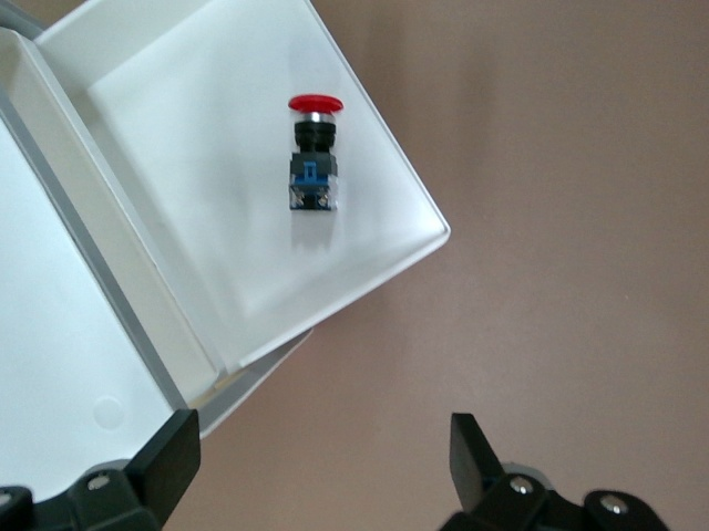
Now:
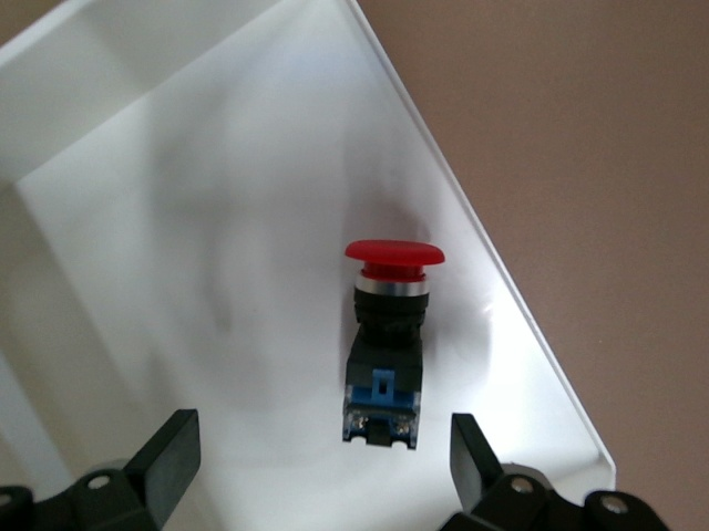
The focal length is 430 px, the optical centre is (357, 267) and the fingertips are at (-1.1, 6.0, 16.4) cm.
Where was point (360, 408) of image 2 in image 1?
[298, 187]
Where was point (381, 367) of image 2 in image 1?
[308, 160]
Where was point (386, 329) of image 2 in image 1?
[310, 140]
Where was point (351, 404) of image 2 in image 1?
[293, 185]
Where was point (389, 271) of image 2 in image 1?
[311, 109]
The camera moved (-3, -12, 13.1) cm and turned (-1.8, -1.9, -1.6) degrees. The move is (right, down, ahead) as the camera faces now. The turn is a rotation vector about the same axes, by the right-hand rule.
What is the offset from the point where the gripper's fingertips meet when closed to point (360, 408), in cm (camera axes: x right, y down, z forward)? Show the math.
In image 1: (298, 187)
Lens distortion: small
With the camera's turn undone = (298, 187) rotated by (1.8, 1.9, 1.6) degrees = (315, 172)
Shift in y = 172 - 408 = -236 px
Pixels from centre = 172 - 267 = -95 px
Depth = (focal length * move down - pixels from centre * move ahead) / shift = (430 * (-12) - (-95) * 13.1) / (-236) = (-5160 - (-1244.5)) / (-236) = -3915.5 / (-236) = 16.6 cm
Right of the camera = (x - centre x) * depth / focal length = (360 - 357) * 16.6 / 430 = 0.1 cm
Down from the camera = (y - centre y) * depth / focal length = (408 - 267) * 16.6 / 430 = 5.4 cm
Offset = (right, down, depth) - fingertips = (0.1, 5.4, 16.6) - (-1.1, 6.0, 16.4) = (1.2, -0.6, 0.2) cm
Between the fingers? yes
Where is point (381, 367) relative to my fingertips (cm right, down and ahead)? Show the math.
In image 1: (308, 160)
Lens distortion: small
With the camera's turn undone = (308, 160) rotated by (1.8, 1.9, 1.6) degrees = (325, 145)
Shift in y = 145 - 367 = -222 px
Pixels from centre = 145 - 267 = -122 px
Depth = (focal length * move down - pixels from centre * move ahead) / shift = (430 * (-12) - (-122) * 13.1) / (-222) = (-5160 - (-1598.2)) / (-222) = -3561.8 / (-222) = 16.0 cm
Right of the camera = (x - centre x) * depth / focal length = (381 - 357) * 16.0 / 430 = 0.9 cm
Down from the camera = (y - centre y) * depth / focal length = (367 - 267) * 16.0 / 430 = 3.7 cm
Offset = (right, down, depth) - fingertips = (0.9, 3.7, 16.0) - (-1.1, 6.0, 16.4) = (2.0, -2.3, -0.4) cm
Between the fingers? no
